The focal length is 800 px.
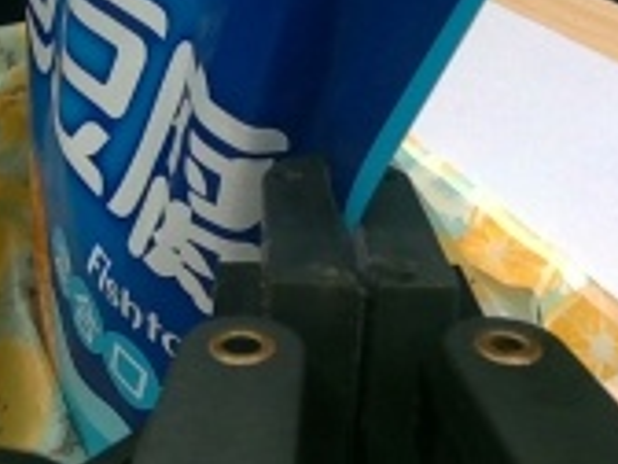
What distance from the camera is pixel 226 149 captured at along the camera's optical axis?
0.382 feet

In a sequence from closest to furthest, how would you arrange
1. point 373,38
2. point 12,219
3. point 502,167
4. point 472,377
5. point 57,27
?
point 472,377 → point 373,38 → point 57,27 → point 12,219 → point 502,167

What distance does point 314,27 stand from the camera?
0.315ft

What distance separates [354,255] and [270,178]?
2.2 centimetres

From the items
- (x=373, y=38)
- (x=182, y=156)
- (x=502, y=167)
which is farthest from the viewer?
(x=502, y=167)

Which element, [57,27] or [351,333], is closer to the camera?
[351,333]

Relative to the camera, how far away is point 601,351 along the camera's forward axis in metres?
0.266

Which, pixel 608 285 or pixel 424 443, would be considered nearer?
pixel 424 443

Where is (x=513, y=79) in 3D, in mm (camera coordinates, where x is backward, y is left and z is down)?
(-415, -105, -79)

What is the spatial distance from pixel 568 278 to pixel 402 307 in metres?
0.236

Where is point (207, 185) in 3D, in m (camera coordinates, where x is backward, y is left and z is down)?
(-0.124, 0.016, -0.007)

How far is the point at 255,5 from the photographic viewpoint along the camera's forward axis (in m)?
0.100

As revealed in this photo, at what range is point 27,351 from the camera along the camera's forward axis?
0.667ft

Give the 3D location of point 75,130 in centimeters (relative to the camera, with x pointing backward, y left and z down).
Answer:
(-15.4, 4.6, -2.0)

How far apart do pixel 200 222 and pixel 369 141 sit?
43 millimetres

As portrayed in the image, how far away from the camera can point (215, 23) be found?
108mm

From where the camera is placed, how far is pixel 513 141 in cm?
37.6

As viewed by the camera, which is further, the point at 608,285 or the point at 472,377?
the point at 608,285

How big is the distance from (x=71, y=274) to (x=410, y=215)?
100mm

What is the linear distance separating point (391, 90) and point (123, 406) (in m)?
0.104

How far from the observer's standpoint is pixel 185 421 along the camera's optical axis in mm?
62

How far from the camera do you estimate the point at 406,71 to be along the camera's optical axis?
0.290ft

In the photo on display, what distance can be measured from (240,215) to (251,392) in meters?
0.057
